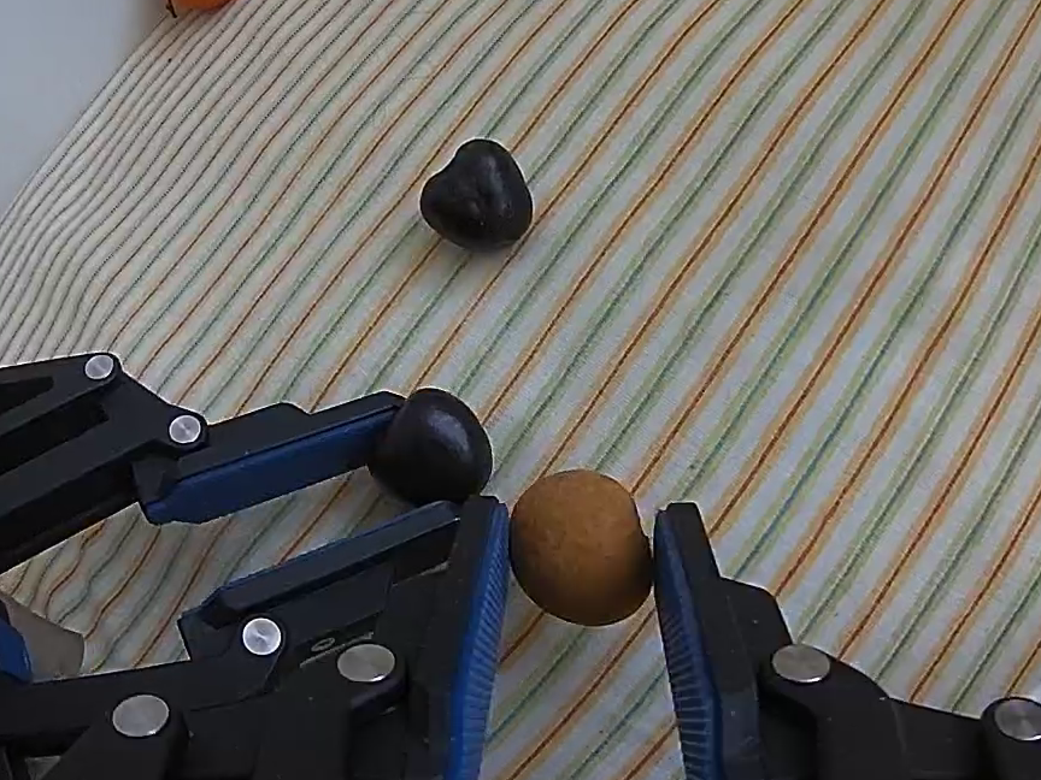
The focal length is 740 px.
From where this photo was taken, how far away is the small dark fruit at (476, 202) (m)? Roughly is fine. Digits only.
0.16

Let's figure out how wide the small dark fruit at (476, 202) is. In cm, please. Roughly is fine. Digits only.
2

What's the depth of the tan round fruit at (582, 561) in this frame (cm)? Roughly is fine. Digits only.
11

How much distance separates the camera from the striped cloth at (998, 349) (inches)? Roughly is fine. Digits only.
6

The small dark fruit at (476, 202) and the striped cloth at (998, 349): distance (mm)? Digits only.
119

